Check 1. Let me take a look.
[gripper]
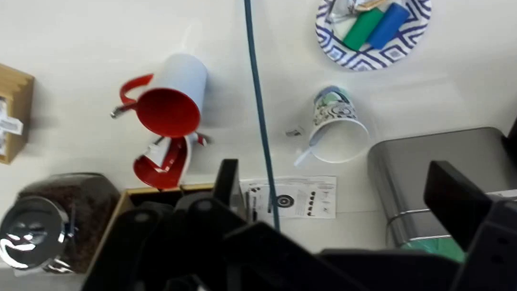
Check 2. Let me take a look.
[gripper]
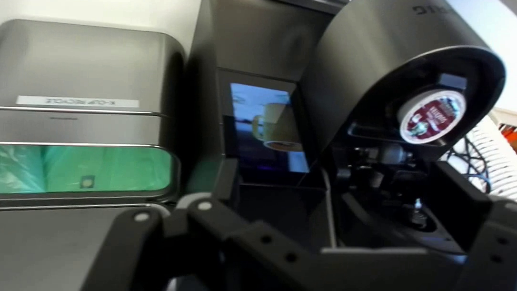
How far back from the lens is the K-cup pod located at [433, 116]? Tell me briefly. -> Around 0.252 meters.
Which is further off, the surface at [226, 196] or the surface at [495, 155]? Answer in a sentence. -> That would be the surface at [495, 155].
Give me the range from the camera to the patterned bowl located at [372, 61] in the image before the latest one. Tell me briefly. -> 0.510 meters or so.
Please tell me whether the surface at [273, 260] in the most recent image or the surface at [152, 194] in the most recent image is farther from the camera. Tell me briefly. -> The surface at [152, 194] in the most recent image.
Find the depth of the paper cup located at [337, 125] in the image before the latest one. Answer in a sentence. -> The depth is 0.524 meters.
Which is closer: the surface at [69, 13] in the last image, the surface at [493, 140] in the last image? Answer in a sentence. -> The surface at [69, 13] in the last image is the nearer one.
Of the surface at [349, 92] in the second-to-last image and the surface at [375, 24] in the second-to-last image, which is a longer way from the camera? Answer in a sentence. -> That's the surface at [349, 92] in the second-to-last image.
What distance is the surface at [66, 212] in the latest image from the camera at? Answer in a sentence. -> It's roughly 0.424 meters from the lens.
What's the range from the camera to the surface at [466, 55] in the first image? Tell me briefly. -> 0.529 meters, roughly.
